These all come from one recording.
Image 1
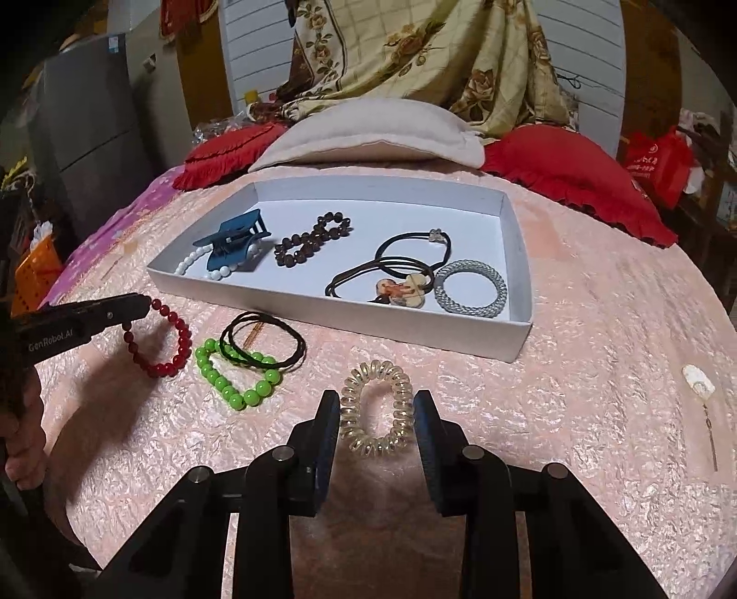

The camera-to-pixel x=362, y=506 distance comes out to 11.2 centimeters.
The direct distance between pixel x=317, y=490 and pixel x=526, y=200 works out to 40.6 centimeters.
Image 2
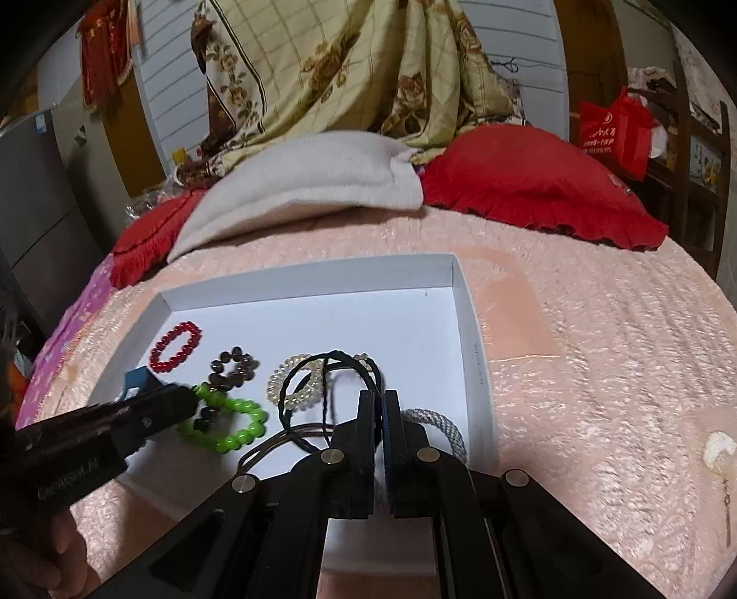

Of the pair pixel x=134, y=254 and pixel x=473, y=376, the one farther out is pixel x=134, y=254.
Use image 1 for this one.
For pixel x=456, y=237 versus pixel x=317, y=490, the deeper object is pixel x=456, y=237.
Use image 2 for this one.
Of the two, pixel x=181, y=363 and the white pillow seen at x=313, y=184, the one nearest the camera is pixel x=181, y=363.
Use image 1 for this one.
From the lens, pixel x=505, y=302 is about 18.9 centimeters away.
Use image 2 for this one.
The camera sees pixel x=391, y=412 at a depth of 10.3 centimeters.
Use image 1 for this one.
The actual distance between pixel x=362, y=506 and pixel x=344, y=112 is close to 56.4 centimeters.
